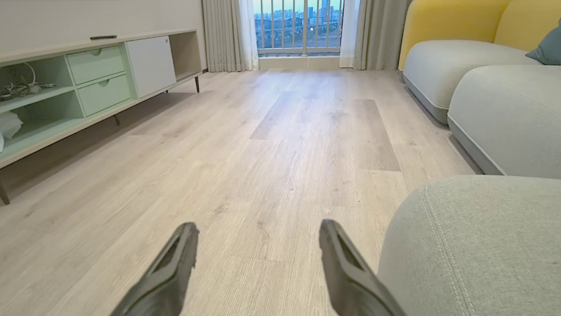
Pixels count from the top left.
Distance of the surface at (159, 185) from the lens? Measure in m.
1.20 m

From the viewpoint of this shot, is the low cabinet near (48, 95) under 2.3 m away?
yes

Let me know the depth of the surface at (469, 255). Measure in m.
0.33 m

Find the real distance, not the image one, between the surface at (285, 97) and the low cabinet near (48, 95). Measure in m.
1.65 m

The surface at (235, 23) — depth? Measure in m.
3.64 m

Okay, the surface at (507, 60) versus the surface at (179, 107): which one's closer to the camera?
the surface at (507, 60)

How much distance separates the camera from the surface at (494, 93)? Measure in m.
1.20 m

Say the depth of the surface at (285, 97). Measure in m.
2.53 m

